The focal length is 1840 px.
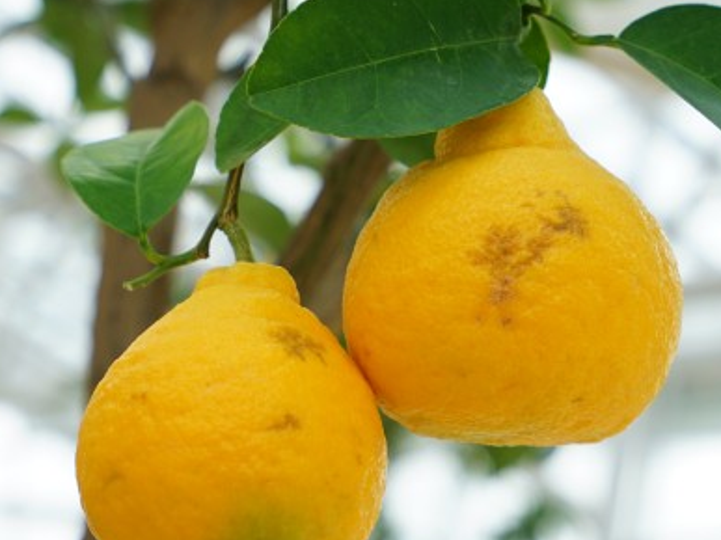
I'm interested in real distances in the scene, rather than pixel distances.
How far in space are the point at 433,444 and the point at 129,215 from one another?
7009 mm

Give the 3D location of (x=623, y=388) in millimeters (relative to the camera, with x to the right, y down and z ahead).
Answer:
(76, 34, 532)

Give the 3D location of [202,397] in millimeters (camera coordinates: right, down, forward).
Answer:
(-44, 35, 509)

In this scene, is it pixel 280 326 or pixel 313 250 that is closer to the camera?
pixel 280 326

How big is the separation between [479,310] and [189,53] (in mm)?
466

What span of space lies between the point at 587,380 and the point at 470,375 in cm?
3

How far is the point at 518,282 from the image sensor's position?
1.68 feet

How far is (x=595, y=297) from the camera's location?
52 cm

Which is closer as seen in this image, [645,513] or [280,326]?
[280,326]

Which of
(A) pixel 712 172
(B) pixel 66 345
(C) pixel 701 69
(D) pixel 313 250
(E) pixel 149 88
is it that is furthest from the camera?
(B) pixel 66 345

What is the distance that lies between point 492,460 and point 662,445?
12.7 m

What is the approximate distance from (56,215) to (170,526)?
14851mm

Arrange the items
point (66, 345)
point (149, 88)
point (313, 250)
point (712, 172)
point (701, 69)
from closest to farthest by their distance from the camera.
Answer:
point (701, 69) → point (313, 250) → point (149, 88) → point (712, 172) → point (66, 345)

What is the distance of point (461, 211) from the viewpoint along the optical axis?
528mm

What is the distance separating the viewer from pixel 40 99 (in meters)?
15.0

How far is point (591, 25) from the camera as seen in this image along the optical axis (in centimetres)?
377

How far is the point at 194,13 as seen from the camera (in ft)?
3.12

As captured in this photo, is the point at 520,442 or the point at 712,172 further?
the point at 712,172

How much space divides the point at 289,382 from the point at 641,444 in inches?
536

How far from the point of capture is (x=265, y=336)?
1.73 feet

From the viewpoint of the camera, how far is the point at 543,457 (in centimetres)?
194

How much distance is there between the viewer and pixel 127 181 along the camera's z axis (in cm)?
53

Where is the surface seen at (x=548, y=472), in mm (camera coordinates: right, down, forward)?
(1155, 1240, 11270)
